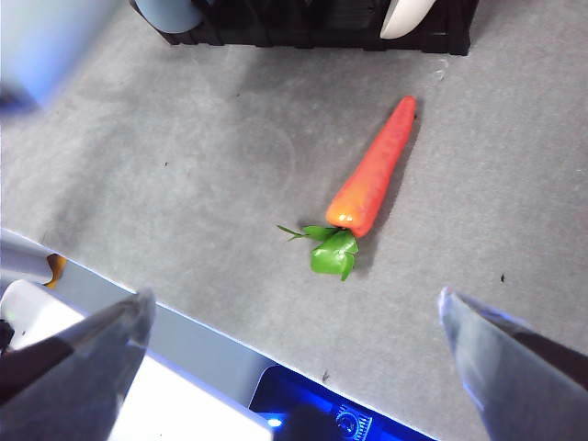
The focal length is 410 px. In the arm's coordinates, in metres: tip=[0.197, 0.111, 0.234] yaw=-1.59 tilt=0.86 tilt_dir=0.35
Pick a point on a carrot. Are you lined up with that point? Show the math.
Carrot: pixel (354, 209)
Going straight down, the gripper lands at: (410, 361)
Offset right in the image ≈ -0.028 m
Offset up in the image ≈ 0.118 m
Image right, in the arm's axes = (cos(yaw), sin(yaw)) = (cos(-1.59), sin(-1.59)) = (-0.019, -1.000)
Image up, in the arm's axes = (-sin(yaw), cos(yaw)) = (1.000, -0.019)
Move = offset right * image right + offset up * image up = -0.028 * (-0.019, -1.000) + 0.118 * (1.000, -0.019) = (0.119, 0.026) m
Target = tip + move = (0.197, 0.111) + (0.119, 0.026) = (0.316, 0.137) m
Distance to move = sqrt(0.119^2 + 0.026^2) = 0.122 m
Lined up (within 0.02 m)? 0.122 >= 0.02, so no
